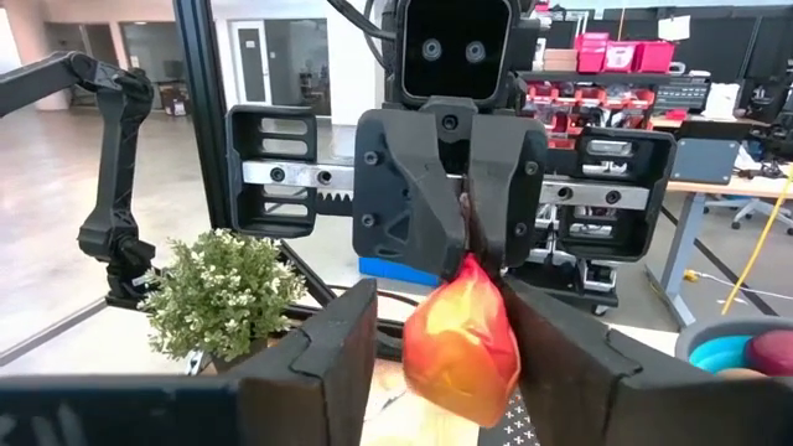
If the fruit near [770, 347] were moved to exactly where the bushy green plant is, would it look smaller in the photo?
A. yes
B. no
A.
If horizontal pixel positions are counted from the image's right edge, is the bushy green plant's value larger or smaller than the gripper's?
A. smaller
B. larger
B.
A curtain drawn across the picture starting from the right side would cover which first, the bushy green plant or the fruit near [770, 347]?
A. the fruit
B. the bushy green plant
A.
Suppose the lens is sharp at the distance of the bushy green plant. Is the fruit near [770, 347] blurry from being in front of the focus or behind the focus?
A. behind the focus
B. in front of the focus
B.
